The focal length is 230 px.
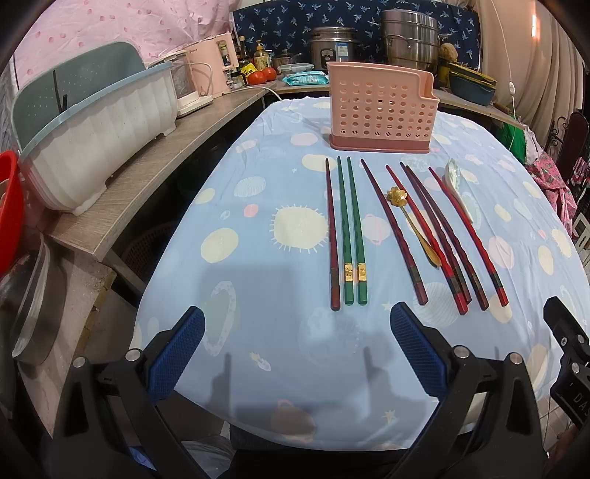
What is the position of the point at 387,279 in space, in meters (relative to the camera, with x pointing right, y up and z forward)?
(0.085, -0.038, 0.196)

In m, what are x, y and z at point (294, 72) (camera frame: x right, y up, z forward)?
(-0.003, 0.716, 0.783)

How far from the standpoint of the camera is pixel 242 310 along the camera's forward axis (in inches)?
7.52

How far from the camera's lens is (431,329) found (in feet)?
0.27

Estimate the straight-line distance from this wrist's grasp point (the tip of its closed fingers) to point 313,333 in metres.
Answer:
0.06

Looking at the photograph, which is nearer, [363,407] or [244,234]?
[363,407]

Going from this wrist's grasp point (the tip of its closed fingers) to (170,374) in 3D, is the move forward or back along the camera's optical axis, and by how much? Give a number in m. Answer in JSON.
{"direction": "back", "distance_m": 0.061}

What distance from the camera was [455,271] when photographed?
0.612 feet

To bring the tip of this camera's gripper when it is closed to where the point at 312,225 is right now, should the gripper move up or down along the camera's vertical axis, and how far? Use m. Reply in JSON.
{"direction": "up", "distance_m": 0.050}

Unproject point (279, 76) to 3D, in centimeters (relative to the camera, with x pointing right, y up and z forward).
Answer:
(-7.8, 79.5, 90.0)

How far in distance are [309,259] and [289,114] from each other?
42.2 cm

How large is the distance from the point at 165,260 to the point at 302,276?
16.8 cm

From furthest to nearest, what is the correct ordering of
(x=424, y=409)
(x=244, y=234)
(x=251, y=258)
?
(x=244, y=234), (x=251, y=258), (x=424, y=409)

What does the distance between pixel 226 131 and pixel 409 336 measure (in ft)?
1.97

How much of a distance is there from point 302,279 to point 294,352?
2.67 inches

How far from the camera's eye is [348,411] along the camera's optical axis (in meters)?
0.13

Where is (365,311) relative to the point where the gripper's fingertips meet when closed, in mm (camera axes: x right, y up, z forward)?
(60, -26, 49)

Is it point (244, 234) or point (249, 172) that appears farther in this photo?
point (249, 172)

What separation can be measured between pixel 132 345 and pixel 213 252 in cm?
14.7

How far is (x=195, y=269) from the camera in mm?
228

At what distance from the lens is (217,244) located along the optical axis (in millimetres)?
246

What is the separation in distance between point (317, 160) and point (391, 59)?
2.818 feet

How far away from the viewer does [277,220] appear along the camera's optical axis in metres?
0.26

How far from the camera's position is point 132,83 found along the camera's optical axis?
10.56 inches

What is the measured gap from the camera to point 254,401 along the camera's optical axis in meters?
0.14

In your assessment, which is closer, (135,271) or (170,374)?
(170,374)

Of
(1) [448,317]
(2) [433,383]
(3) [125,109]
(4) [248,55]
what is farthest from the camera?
(4) [248,55]
